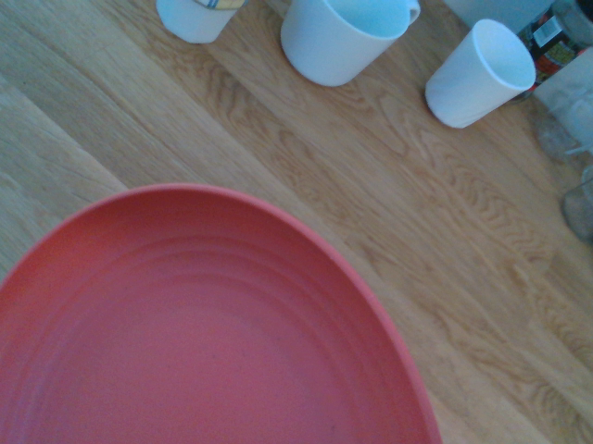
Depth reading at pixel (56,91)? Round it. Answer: Relative to the camera, pixel (56,91) sits at a depth of 38 centimetres.
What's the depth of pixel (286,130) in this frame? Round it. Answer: The picture puts pixel (286,130) at a depth of 46 centimetres.
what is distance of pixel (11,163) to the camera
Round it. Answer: The distance between the lens and pixel (11,163) is 35 centimetres.
